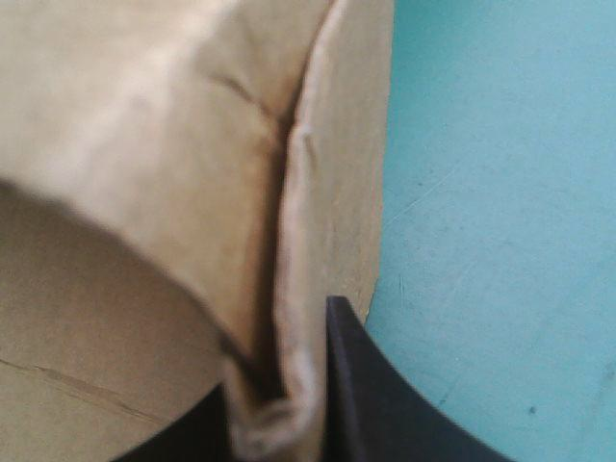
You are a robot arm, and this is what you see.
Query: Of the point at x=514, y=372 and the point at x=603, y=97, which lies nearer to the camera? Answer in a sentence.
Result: Between the point at x=514, y=372 and the point at x=603, y=97, the one more in the foreground is the point at x=514, y=372.
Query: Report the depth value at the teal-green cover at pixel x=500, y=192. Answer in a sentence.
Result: Looking through the camera, the teal-green cover at pixel x=500, y=192 is about 241 millimeters away.
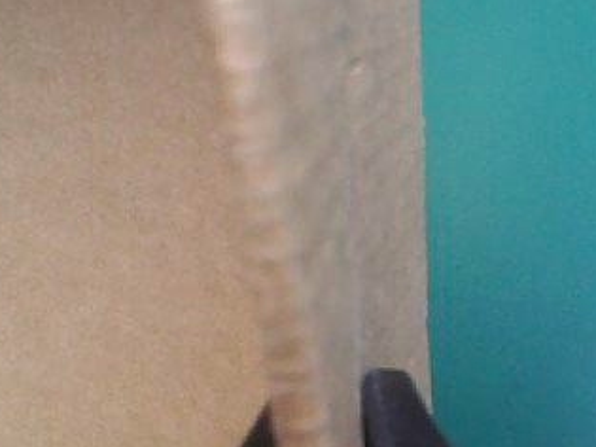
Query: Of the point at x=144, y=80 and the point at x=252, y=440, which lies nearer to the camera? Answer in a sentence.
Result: Between the point at x=144, y=80 and the point at x=252, y=440, the one more in the foreground is the point at x=252, y=440.
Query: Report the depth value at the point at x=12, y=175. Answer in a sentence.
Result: Looking through the camera, the point at x=12, y=175 is about 200 millimeters away.
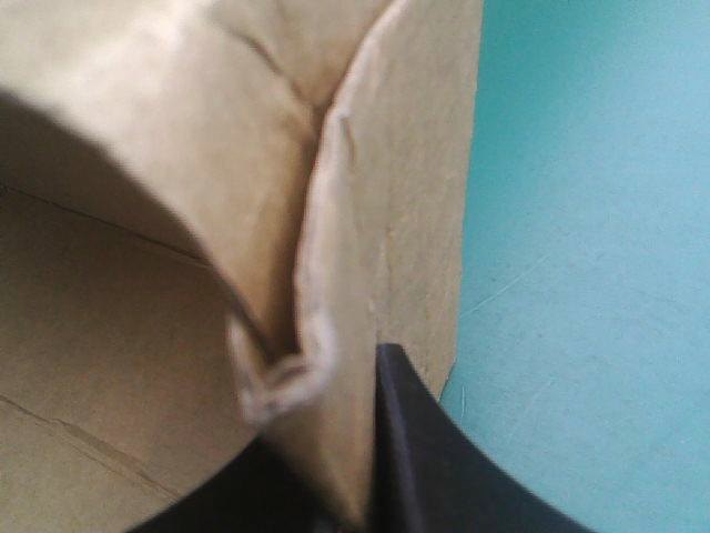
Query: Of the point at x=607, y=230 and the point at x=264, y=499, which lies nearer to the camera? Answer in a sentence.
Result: Between the point at x=607, y=230 and the point at x=264, y=499, the one more in the foreground is the point at x=264, y=499.
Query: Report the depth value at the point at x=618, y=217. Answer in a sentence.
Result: Looking through the camera, the point at x=618, y=217 is about 254 millimeters away.
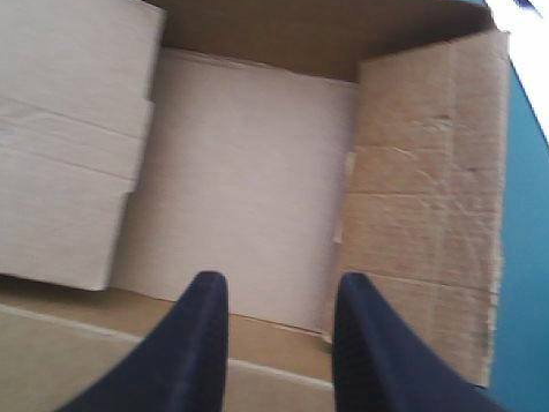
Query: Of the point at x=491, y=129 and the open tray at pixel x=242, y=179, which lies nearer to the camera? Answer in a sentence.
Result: Between the point at x=491, y=129 and the open tray at pixel x=242, y=179, the one more in the foreground is the point at x=491, y=129.
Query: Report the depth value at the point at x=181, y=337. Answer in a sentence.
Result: Looking through the camera, the point at x=181, y=337 is about 92 millimeters away.
